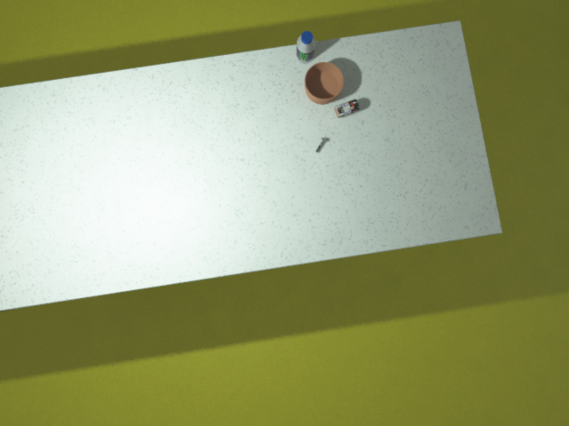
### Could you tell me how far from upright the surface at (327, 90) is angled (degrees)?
~90°

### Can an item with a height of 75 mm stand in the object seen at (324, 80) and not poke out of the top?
No

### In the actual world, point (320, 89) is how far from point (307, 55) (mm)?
~97 mm

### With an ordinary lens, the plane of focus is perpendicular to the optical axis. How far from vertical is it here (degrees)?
~85°

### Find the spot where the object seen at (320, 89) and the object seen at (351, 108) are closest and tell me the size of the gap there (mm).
~17 mm

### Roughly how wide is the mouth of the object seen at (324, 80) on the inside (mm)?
~101 mm

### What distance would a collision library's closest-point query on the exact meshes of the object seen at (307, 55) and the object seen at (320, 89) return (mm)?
~29 mm

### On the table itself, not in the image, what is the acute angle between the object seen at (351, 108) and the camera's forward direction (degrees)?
~67°

